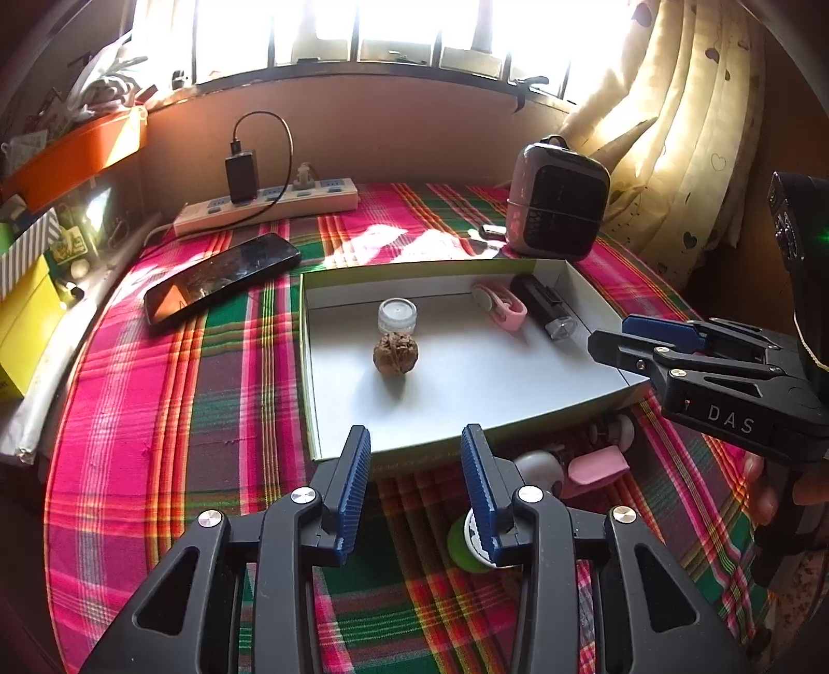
Question: Would denying that the pink clip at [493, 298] is to the right of the phone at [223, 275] be a mistake?
Answer: Yes

Question: After spinning the image a full circle, would the phone lie right or left of centre?
Answer: Left

